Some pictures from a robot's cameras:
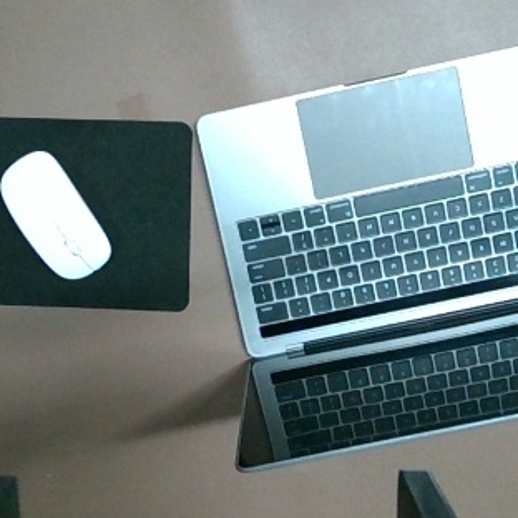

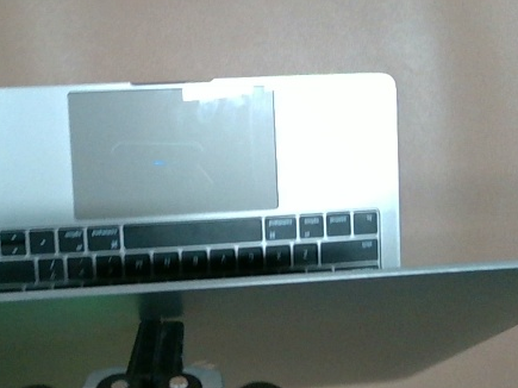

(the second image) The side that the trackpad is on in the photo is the left.
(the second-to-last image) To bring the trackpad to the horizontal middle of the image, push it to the left.
